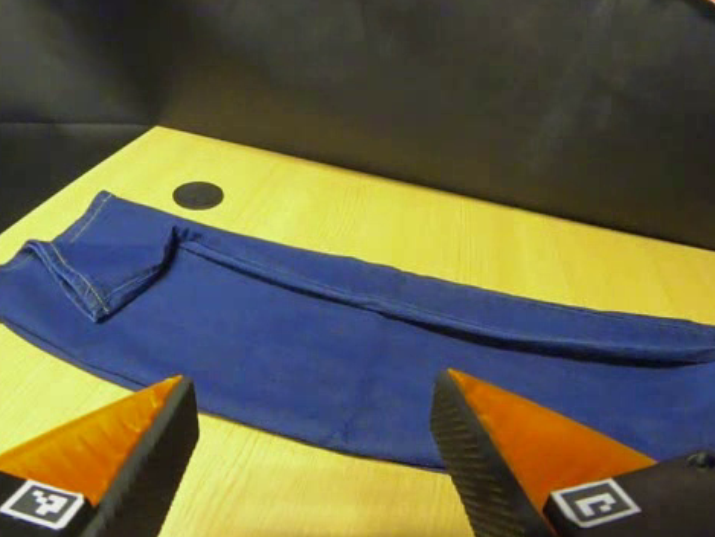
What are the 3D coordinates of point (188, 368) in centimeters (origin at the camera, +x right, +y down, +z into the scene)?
(-12.2, 8.7, 33.9)

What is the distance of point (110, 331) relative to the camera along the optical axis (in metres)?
0.347

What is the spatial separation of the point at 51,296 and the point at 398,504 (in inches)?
12.81

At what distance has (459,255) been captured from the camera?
50.6cm

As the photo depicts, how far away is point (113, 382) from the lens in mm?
315

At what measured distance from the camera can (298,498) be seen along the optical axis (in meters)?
0.279

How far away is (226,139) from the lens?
1.925 feet

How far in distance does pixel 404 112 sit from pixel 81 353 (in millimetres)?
417

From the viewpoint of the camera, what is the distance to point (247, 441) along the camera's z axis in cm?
30.6

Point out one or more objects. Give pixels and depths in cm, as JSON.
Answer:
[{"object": "jeans", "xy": [410, 345], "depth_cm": 39.8}, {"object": "cuffs", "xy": [75, 275], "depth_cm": 37.1}]

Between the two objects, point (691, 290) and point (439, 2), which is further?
point (691, 290)

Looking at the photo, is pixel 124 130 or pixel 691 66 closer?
pixel 691 66

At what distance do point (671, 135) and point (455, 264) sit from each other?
0.303 meters

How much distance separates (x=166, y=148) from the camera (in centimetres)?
58.1

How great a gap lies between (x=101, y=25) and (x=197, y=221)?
32.1 cm

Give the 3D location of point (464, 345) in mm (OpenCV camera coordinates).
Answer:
(90, 76, 405)

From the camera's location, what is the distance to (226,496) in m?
0.271

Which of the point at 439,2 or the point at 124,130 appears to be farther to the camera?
the point at 124,130
